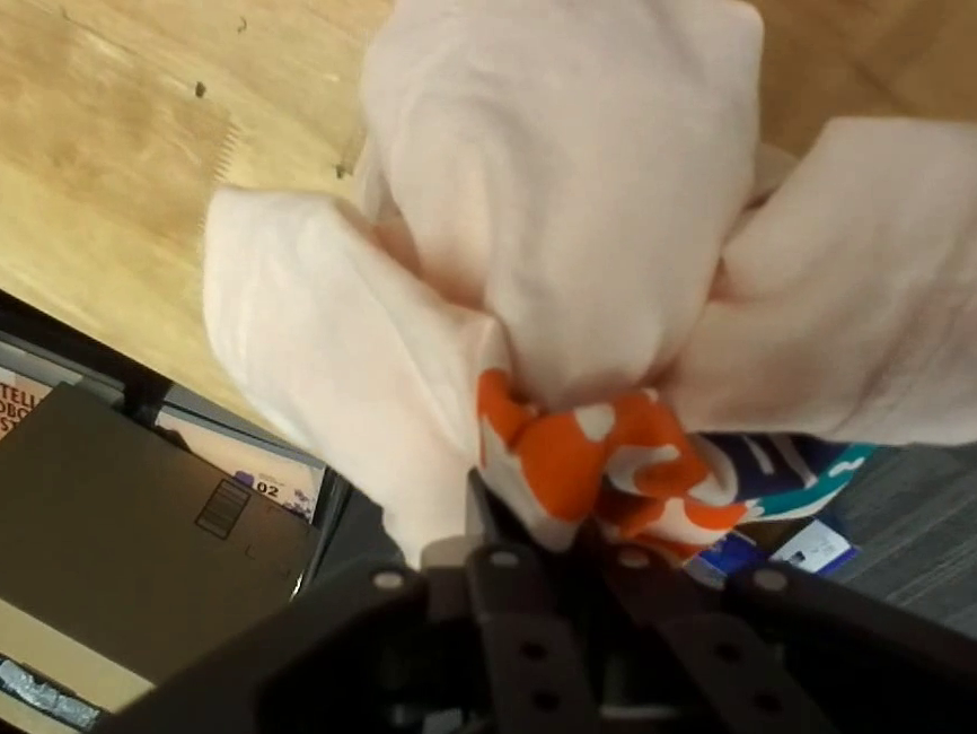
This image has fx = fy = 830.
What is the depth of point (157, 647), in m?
0.759
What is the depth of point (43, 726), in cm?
81.9
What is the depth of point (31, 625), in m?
0.730
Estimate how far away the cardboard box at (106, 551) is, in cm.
83.5
